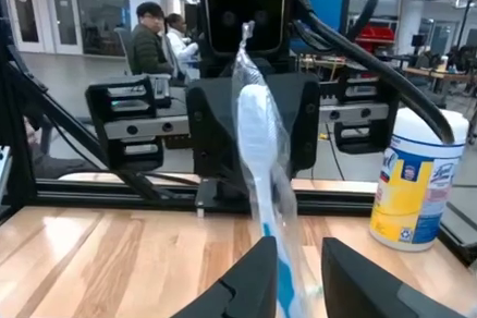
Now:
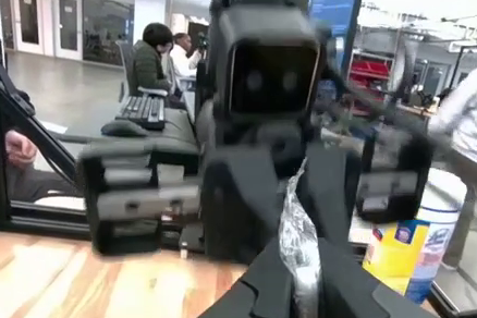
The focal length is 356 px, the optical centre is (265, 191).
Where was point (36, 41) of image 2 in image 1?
[36, 40]
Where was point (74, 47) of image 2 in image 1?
[74, 41]
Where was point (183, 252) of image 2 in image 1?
[200, 211]
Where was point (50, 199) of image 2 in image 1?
[73, 175]
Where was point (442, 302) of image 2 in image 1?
[451, 237]
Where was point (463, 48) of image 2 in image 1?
[470, 2]
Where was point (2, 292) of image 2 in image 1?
[39, 254]
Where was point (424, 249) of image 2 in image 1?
[430, 185]
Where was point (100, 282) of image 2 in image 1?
[126, 241]
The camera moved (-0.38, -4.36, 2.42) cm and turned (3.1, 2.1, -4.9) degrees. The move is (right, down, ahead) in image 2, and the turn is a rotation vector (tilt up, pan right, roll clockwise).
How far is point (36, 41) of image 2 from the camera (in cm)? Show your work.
Match in image 1: (36, 40)
Lens distortion: small
Corrected for the turn = (36, 40) rotated by (-3.1, -2.1, 4.9) degrees = (36, 40)
Shift in y = 40 - 41 = -1 px, too small to triangulate
Depth by eye ≈ 472.5 cm
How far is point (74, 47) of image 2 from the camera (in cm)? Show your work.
Match in image 1: (74, 41)
Lens distortion: small
Corrected for the turn = (74, 41) rotated by (-3.1, -2.1, 4.9) degrees = (74, 44)
Shift in y = 44 - 47 = -3 px, too small to triangulate
Depth by eye ≈ 472.1 cm
